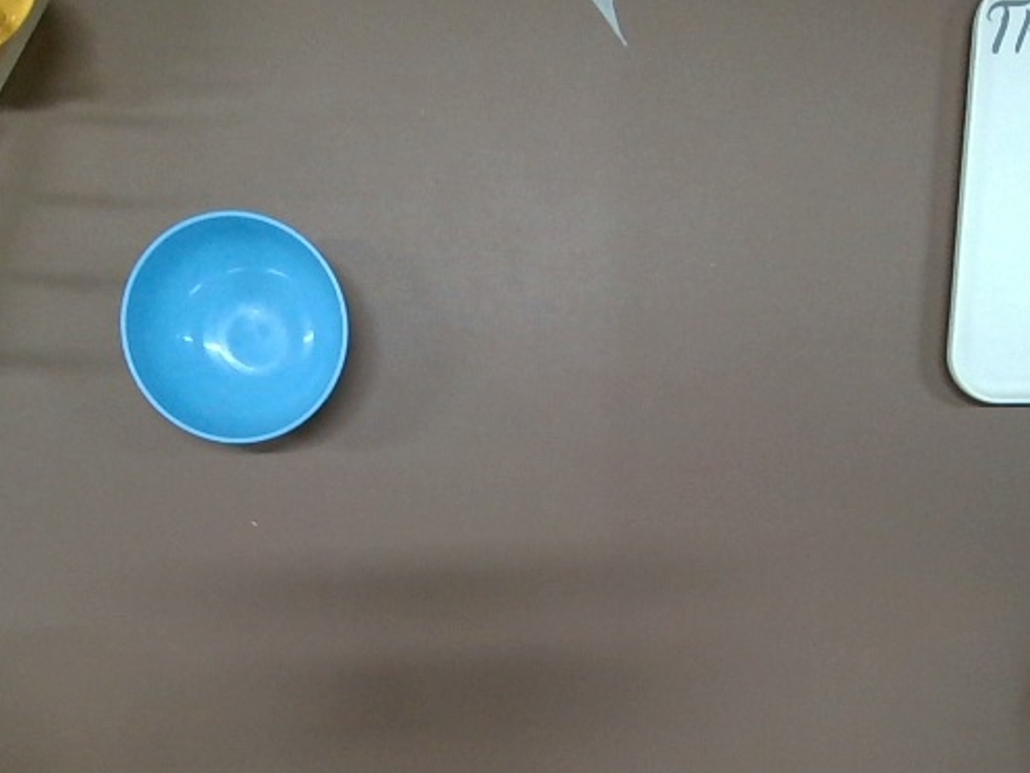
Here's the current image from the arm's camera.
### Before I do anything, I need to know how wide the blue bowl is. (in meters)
about 0.133 m

